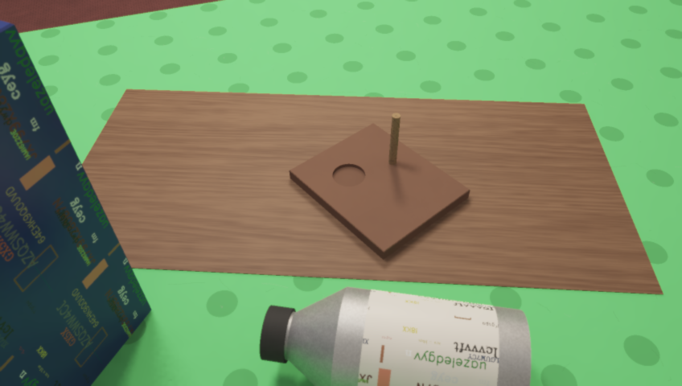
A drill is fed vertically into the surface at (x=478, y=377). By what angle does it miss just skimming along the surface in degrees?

50

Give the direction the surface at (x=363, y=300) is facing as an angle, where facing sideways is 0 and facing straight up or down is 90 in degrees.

69

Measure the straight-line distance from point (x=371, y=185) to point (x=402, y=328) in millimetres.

160

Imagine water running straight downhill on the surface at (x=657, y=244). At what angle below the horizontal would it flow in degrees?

0

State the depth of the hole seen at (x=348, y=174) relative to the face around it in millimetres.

3

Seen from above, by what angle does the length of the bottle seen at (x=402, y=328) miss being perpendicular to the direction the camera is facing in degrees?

9

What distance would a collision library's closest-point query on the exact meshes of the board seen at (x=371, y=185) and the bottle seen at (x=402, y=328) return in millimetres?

55

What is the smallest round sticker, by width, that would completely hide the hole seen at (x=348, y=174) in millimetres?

25

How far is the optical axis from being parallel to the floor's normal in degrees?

44

